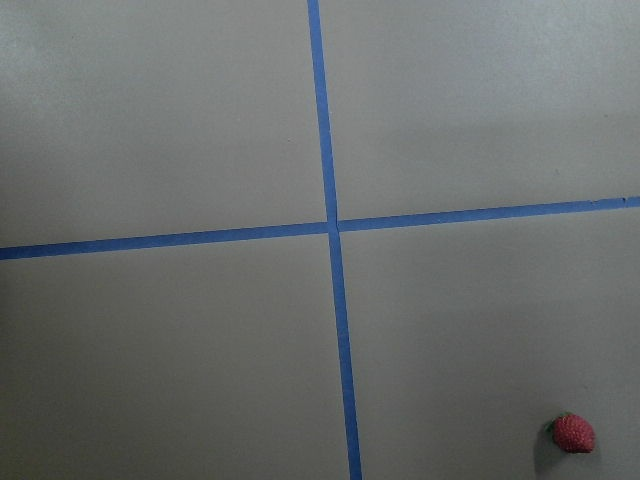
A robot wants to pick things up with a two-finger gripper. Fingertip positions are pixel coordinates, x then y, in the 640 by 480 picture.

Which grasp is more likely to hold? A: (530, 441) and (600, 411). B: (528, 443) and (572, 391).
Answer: A

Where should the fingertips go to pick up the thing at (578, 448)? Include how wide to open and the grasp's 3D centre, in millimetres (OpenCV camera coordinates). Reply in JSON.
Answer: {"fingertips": [[548, 459], [588, 404]], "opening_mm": 58, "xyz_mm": [210, 160, 392]}

